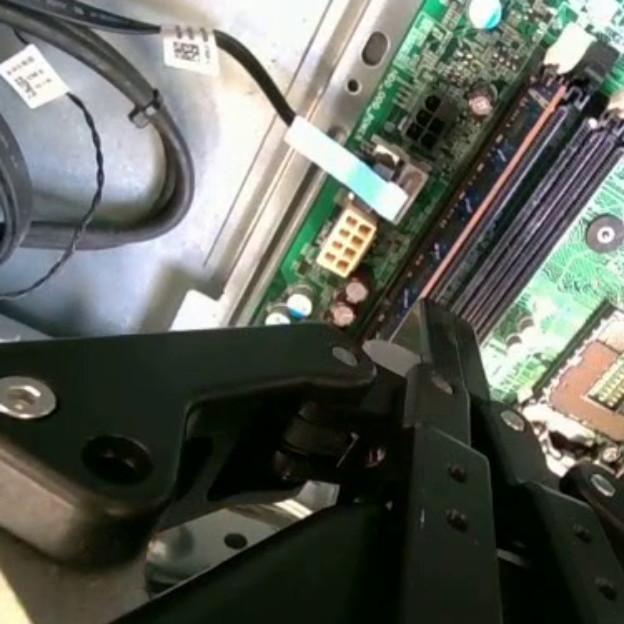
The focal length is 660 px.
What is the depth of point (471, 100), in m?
0.171
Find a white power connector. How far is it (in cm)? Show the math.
Position in the image: (346, 237)
Edges: (331, 231), (366, 251)
Apparent size = sqrt((366 - 331)^2 + (251 - 231)^2) = 40 px
Actual size: about 1.1 cm
Depth = focal length * actual size / apparent size = 660 * 1.1 / 40 = 18.2 cm
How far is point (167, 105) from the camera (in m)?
0.193
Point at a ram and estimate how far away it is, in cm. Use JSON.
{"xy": [488, 185], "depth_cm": 16.4}
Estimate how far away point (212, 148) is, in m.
0.200
